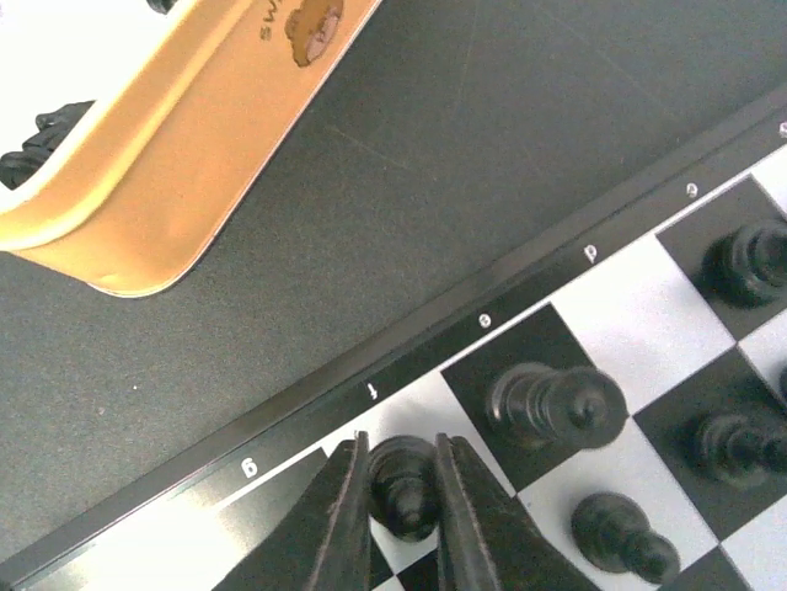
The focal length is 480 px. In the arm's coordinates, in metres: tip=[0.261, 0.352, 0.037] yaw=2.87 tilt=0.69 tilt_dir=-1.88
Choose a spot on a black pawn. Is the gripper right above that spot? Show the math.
Black pawn: at (616, 538)
Spot straight below the gripper: (398, 452)
Gap right in the picture: about 0.041 m
Gap up in the picture: about -0.014 m
Picture right, in the arm's axes = (cos(yaw), sin(yaw)) = (cos(2.87), sin(2.87)) = (-0.963, 0.268)
Picture up, in the arm's axes = (-sin(yaw), cos(yaw)) = (-0.268, -0.963)
Move = gap right * picture right + gap up * picture up = 0.041 * (-0.963, 0.268) + (-0.014) * (-0.268, -0.963) = (-0.036, 0.024) m
Goal = tip + move = (0.261, 0.352) + (-0.036, 0.024) = (0.225, 0.376) m
Distance to move = sqrt((-0.036)^2 + 0.024^2) = 0.043 m
Lined up (within 0.02 m)? 0.043 >= 0.02, so no
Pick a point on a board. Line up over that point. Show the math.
Board: at (621, 302)
Spot straight below the gripper: (398, 452)
Gap right in the picture: about 0.052 m
Gap up in the picture: about 0.035 m
Picture right, in the arm's axes = (cos(yaw), sin(yaw)) = (cos(2.87), sin(2.87)) = (-0.963, 0.268)
Picture up, in the arm's axes = (-sin(yaw), cos(yaw)) = (-0.268, -0.963)
Move = gap right * picture right + gap up * picture up = 0.052 * (-0.963, 0.268) + 0.035 * (-0.268, -0.963) = (-0.059, -0.020) m
Goal = tip + move = (0.261, 0.352) + (-0.059, -0.020) = (0.202, 0.332) m
Distance to move = sqrt((-0.059)^2 + (-0.020)^2) = 0.062 m
Already lined up (within 0.02 m)? 0.062 >= 0.02, so no
